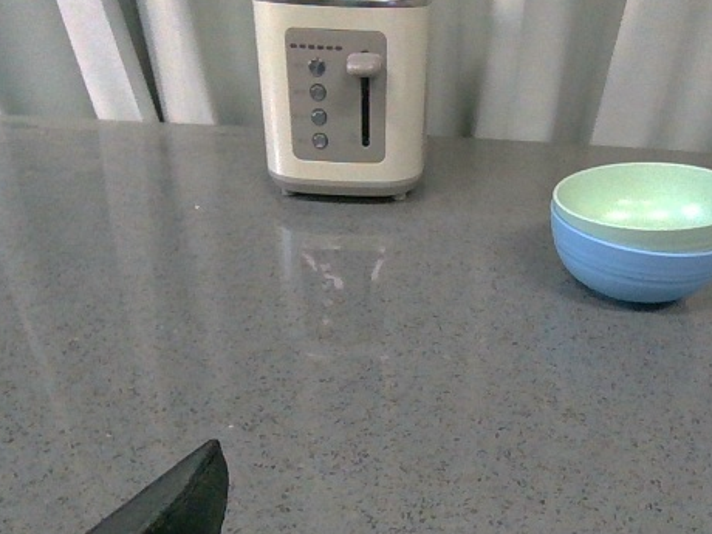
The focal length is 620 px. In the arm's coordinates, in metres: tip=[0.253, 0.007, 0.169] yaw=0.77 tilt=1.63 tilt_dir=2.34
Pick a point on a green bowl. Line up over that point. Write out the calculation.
Green bowl: at (666, 208)
Where the gripper would land: below the picture
Gap right in the picture ≈ 0.185 m
Gap up in the picture ≈ 0.390 m
Picture right, in the arm's axes = (cos(yaw), sin(yaw)) = (cos(0.77), sin(0.77)) = (0.718, 0.696)
Picture up, in the arm's axes = (-sin(yaw), cos(yaw)) = (-0.696, 0.718)
Move = gap right × picture right + gap up × picture up = 0.185 × (0.718, 0.696) + 0.390 × (-0.696, 0.718) = (-0.139, 0.409) m
New position = tip + move = (0.253, 0.007) + (-0.139, 0.409) = (0.114, 0.416) m
Length of the move = √((-0.139)² + 0.409²) = 0.432 m
Already lined up (within 0.02 m)? 0.432 ≥ 0.02, so no
